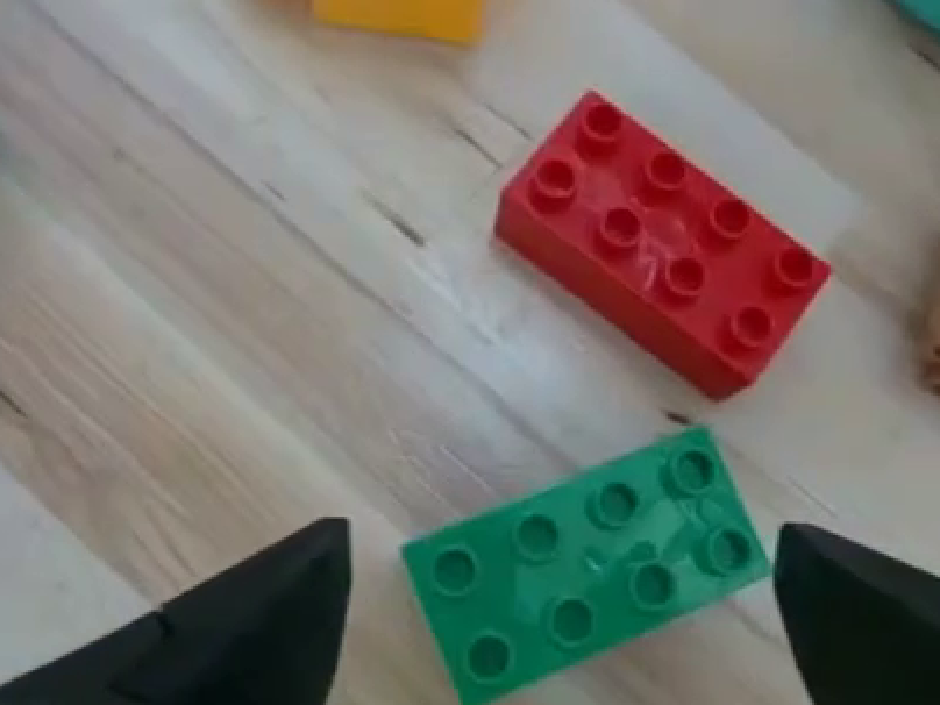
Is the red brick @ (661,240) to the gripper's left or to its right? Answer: right
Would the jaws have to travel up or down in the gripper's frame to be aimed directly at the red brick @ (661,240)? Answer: up
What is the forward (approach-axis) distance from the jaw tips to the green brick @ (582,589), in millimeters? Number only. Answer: 21
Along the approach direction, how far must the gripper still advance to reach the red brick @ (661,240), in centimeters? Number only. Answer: 6.2
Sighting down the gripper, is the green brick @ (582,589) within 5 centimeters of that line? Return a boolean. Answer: True
